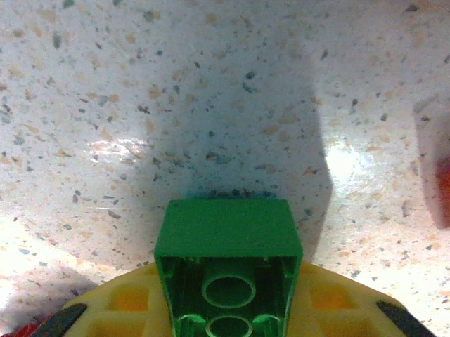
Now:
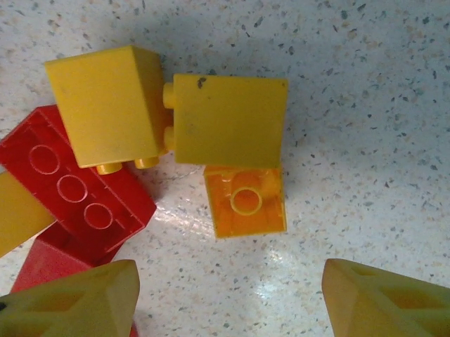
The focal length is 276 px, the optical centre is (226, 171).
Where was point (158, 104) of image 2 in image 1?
moved
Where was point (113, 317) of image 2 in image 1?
on the gripper
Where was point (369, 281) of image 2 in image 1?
on the gripper
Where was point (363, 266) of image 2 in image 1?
on the gripper
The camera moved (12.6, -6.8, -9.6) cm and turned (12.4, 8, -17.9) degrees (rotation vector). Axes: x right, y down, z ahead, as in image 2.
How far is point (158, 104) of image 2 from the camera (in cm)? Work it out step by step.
Match in image 1: it moved, so can't triangulate
Estimated depth ≈ 10.4 cm
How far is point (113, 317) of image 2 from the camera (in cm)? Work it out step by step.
Match in image 1: it moves with the camera, so can't triangulate
Estimated depth ≈ 7.4 cm
